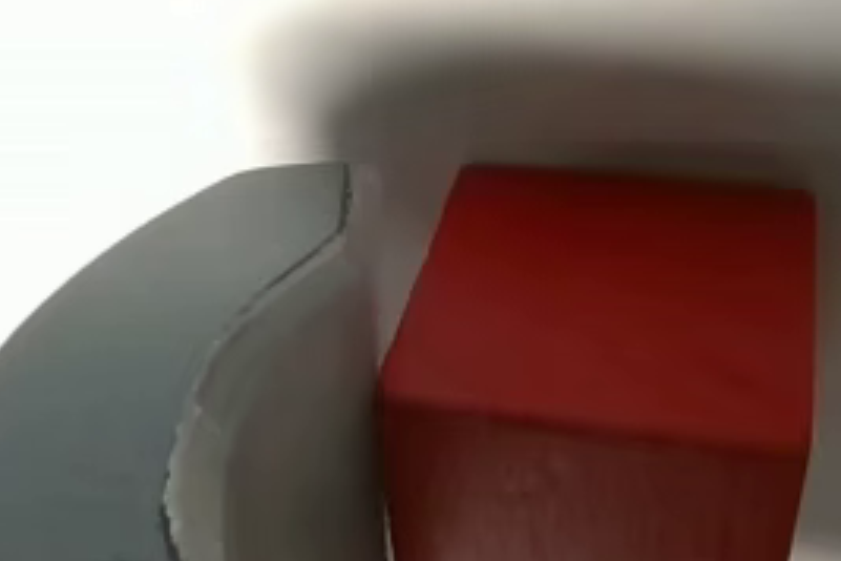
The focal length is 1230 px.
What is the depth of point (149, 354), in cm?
9.0
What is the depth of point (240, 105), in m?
0.149
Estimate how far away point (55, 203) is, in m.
0.168
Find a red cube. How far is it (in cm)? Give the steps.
Location: (600, 367)
Endpoints: (383, 390), (808, 443)
Apparent size = √((808 − 383)² + (443 − 390)²) = 428 px
Real size ≈ 3.8 cm
Distance = focal length × real size ÷ apparent size = 1230 × 3.8 ÷ 428 = 10.9 cm
